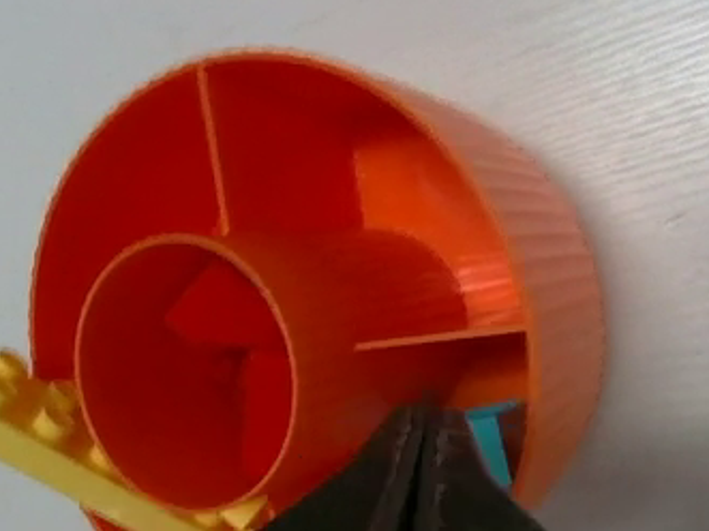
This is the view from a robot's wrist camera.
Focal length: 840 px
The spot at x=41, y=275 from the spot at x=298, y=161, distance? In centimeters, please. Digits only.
7.8
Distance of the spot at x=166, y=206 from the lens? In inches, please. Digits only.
10.3
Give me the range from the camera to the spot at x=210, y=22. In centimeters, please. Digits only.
32.9
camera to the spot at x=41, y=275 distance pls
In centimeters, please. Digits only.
24.4
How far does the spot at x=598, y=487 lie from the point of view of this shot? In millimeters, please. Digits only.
263
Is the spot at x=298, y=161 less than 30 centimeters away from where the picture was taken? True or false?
True.
